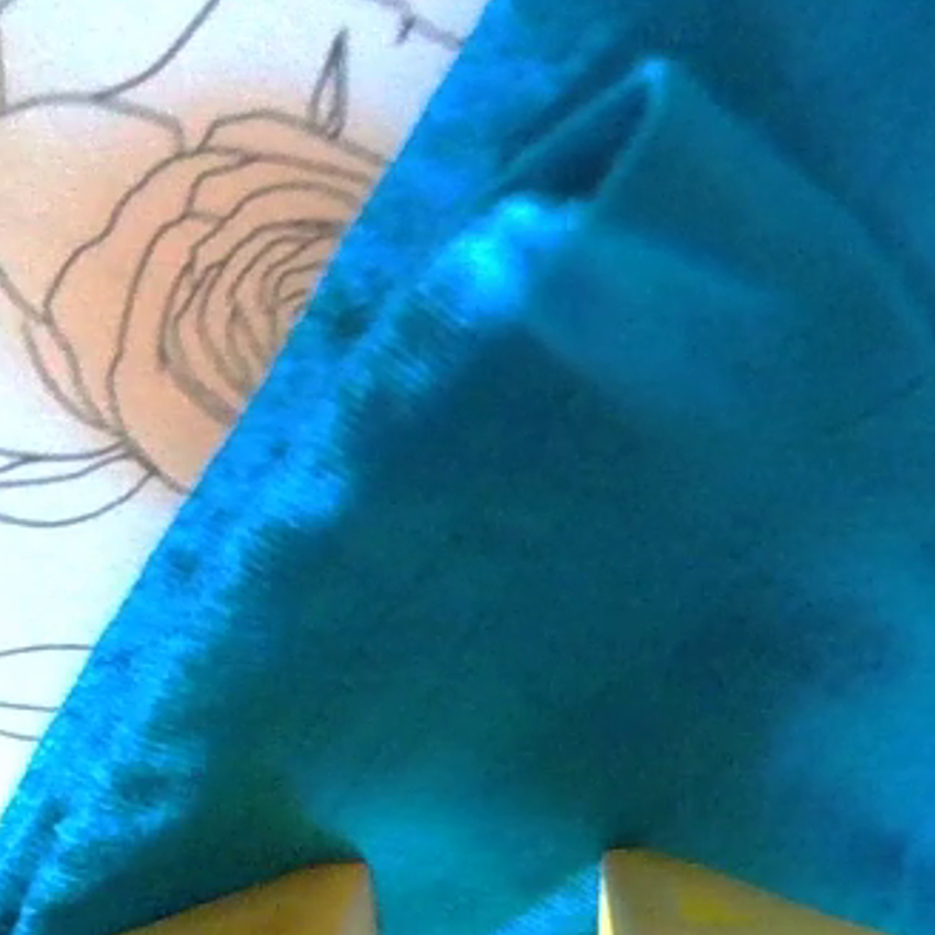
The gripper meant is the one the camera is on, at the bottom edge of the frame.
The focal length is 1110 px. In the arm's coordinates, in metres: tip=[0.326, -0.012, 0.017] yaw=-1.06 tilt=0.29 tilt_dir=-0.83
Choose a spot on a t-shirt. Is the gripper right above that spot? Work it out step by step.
T-shirt: at (768, 451)
Going straight down, the gripper lands at: (480, 903)
Gap right in the image ≈ 0.021 m
Gap up in the image ≈ 0.040 m
Image right, in the arm's axes = (cos(yaw), sin(yaw)) = (cos(-1.06), sin(-1.06)) = (0.489, -0.872)
Image up, in the arm's axes = (-sin(yaw), cos(yaw)) = (0.872, 0.489)
Move = gap right × image right + gap up × image up = 0.021 × (0.489, -0.872) + 0.040 × (0.872, 0.489) = (0.045, 0.001) m
Goal = tip + move = (0.326, -0.012) + (0.045, 0.001) = (0.371, -0.011) m
Distance to move = √(0.045² + 0.001²) = 0.045 m
Lined up (within 0.02 m)? 0.045 ≥ 0.02, so no
